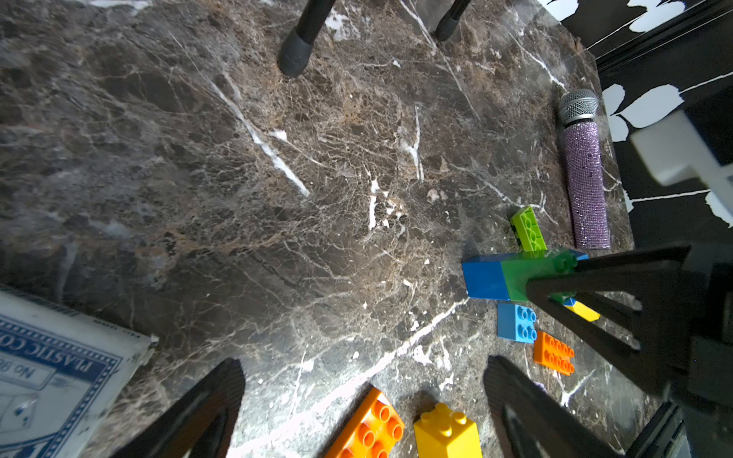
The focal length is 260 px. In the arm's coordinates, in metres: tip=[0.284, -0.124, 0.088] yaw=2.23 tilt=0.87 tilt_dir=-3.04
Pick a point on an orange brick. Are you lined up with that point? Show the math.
Orange brick: pixel (372, 431)
Spot straight below the gripper: (294, 336)
Offset right in the image ≈ 0.052 m
Offset up in the image ≈ -0.057 m
Image right, in the arm's axes = (cos(yaw), sin(yaw)) = (cos(2.23), sin(2.23)) = (-0.612, 0.790)
Image up, in the arm's axes = (-sin(yaw), cos(yaw)) = (-0.790, -0.612)
Move = offset right × image right + offset up × image up = 0.052 × (-0.612, 0.790) + (-0.057) × (-0.790, -0.612) = (0.013, 0.076) m
Target = tip + move = (0.284, -0.124) + (0.013, 0.076) = (0.297, -0.048) m
Distance to move = √(0.013² + 0.076²) = 0.077 m
Lined up (within 0.02 m)? 0.077 ≥ 0.02, so no
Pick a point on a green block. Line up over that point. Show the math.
Green block: pixel (530, 264)
Spot straight below the gripper: (294, 336)
Offset right in the image ≈ 0.167 m
Offset up in the image ≈ 0.043 m
Image right, in the arm's axes = (cos(yaw), sin(yaw)) = (cos(2.23), sin(2.23)) = (-0.612, 0.790)
Image up, in the arm's axes = (-sin(yaw), cos(yaw)) = (-0.790, -0.612)
Move = offset right × image right + offset up × image up = 0.167 × (-0.612, 0.790) + 0.043 × (-0.790, -0.612) = (-0.136, 0.106) m
Target = tip + move = (0.284, -0.124) + (-0.136, 0.106) = (0.148, -0.018) m
Distance to move = √((-0.136)² + 0.106²) = 0.172 m
Lined up already (within 0.02 m)? 0.172 ≥ 0.02, so no
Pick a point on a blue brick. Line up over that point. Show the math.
Blue brick: pixel (515, 323)
Spot straight below the gripper: (294, 336)
Offset right in the image ≈ 0.212 m
Offset up in the image ≈ -0.005 m (as if seen from straight overhead; perspective puts the point's pixel above the landing spot)
Image right, in the arm's axes = (cos(yaw), sin(yaw)) = (cos(2.23), sin(2.23)) = (-0.612, 0.790)
Image up, in the arm's axes = (-sin(yaw), cos(yaw)) = (-0.790, -0.612)
Move = offset right × image right + offset up × image up = 0.212 × (-0.612, 0.790) + (-0.005) × (-0.790, -0.612) = (-0.126, 0.171) m
Target = tip + move = (0.284, -0.124) + (-0.126, 0.171) = (0.158, 0.047) m
Distance to move = √((-0.126)² + 0.171²) = 0.212 m
Lined up already (within 0.02 m)? 0.212 ≥ 0.02, so no
